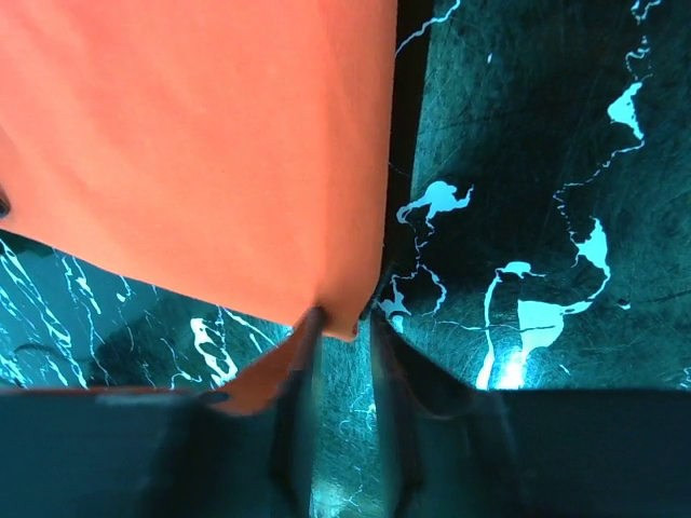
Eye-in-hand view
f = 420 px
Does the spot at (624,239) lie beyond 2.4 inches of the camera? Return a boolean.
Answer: true
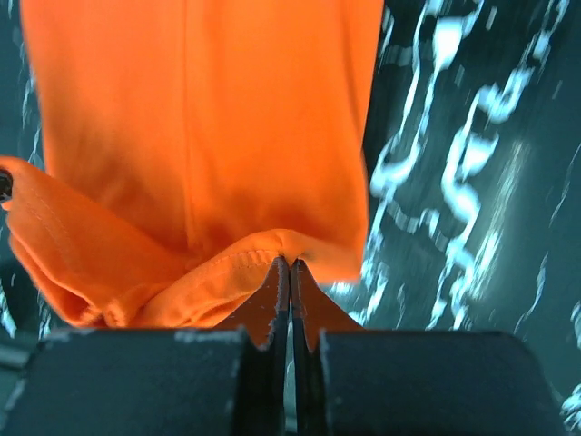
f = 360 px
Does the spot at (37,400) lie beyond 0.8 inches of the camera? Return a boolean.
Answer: true
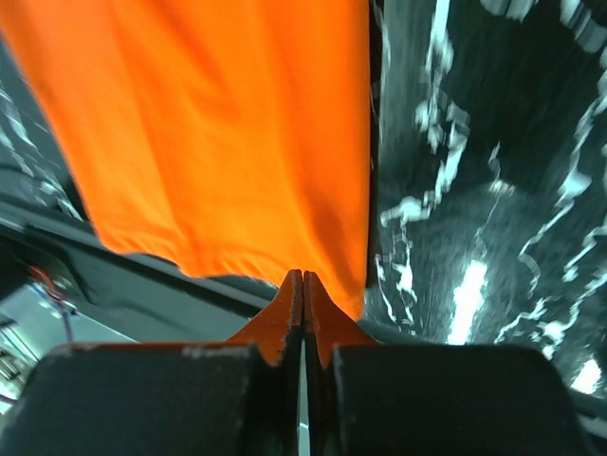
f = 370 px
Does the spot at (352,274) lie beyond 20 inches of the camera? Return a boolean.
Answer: false
